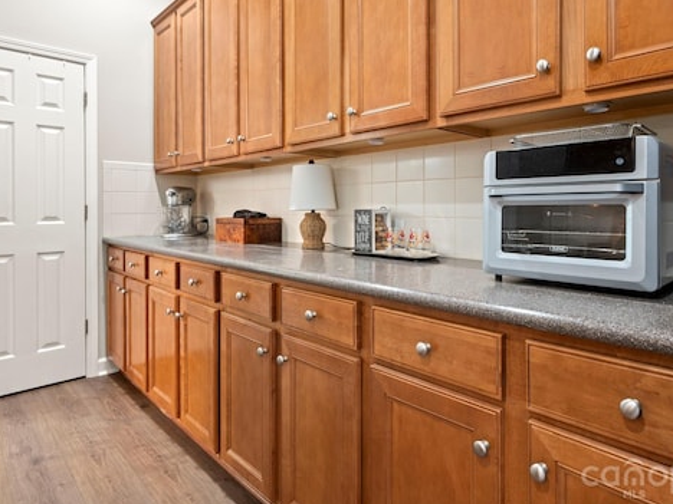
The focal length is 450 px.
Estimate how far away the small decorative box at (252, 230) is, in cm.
243.2
